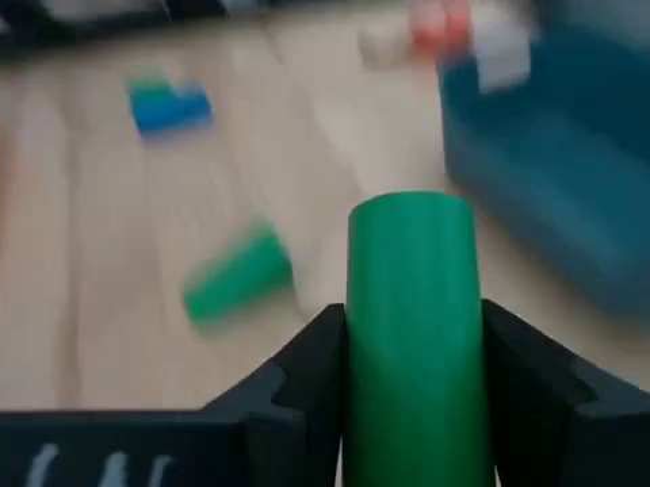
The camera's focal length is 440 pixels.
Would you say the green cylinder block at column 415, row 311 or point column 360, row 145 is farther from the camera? Point column 360, row 145.
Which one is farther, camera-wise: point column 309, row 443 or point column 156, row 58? Point column 156, row 58.
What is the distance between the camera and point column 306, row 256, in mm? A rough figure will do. ~267 mm.
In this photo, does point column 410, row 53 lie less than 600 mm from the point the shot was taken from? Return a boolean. True
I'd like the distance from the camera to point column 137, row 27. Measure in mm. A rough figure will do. ~479 mm.
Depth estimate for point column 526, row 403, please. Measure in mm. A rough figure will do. ~69 mm.
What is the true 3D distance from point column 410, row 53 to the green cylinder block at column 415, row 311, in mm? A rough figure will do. ~412 mm.
